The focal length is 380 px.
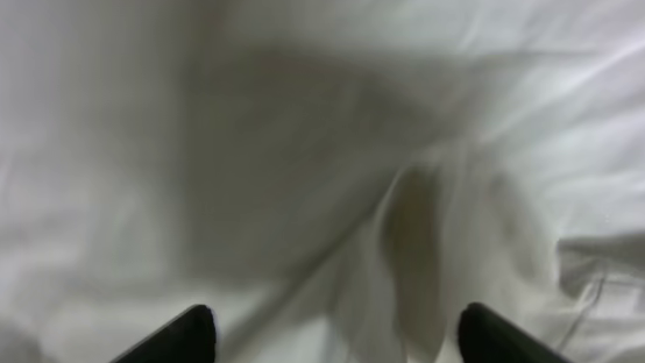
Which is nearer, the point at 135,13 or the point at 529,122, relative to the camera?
the point at 529,122

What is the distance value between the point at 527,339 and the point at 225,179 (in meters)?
0.100

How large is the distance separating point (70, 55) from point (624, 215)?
19.0cm

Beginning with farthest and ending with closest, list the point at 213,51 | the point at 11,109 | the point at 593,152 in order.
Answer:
1. the point at 11,109
2. the point at 213,51
3. the point at 593,152

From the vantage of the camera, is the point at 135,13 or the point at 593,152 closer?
the point at 593,152

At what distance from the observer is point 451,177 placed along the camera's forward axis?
0.374 ft

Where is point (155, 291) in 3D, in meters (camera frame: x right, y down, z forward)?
(-0.062, 0.041, 0.141)

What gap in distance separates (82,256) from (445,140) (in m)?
0.141

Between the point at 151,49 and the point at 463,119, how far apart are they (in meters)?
0.106

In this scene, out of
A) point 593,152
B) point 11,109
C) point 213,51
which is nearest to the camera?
point 593,152

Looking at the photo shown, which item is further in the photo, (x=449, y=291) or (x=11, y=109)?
(x=11, y=109)

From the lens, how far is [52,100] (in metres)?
0.144

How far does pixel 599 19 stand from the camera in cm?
10.2

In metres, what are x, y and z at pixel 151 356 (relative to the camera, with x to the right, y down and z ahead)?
(-0.030, 0.031, 0.066)

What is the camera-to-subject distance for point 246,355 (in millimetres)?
135

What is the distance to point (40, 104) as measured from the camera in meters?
0.145

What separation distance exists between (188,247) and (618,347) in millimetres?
142

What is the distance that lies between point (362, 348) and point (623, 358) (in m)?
0.079

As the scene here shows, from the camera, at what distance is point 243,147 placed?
128 millimetres

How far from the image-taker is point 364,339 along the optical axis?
0.125 meters

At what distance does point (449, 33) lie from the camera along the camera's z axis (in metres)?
0.111

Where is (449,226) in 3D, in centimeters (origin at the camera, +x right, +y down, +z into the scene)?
(4.0, 1.4, 11.5)

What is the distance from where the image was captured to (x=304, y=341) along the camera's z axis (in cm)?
12.9
